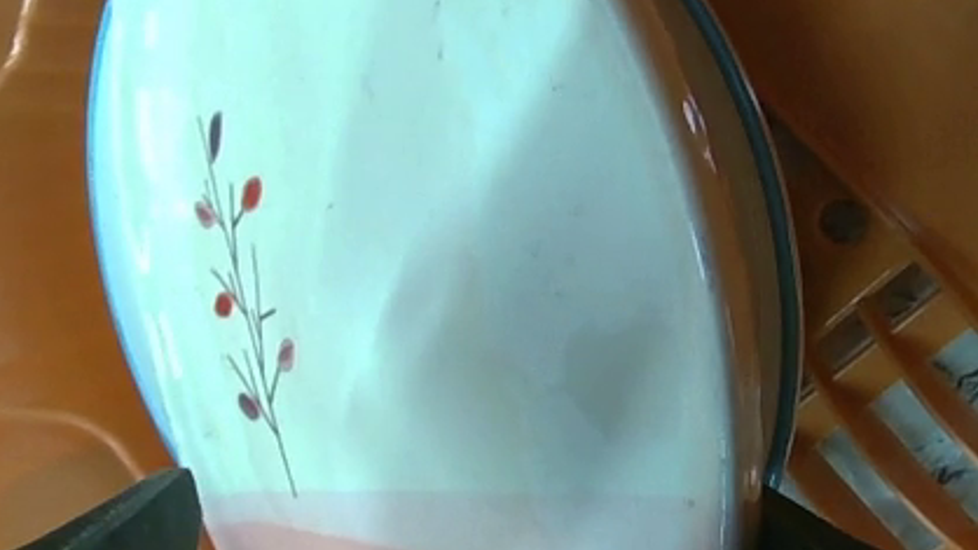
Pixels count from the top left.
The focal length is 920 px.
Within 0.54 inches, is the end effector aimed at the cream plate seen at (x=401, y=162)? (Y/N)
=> N
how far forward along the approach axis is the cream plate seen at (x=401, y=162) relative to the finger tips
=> around 1.7 inches
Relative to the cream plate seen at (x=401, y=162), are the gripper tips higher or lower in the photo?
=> lower
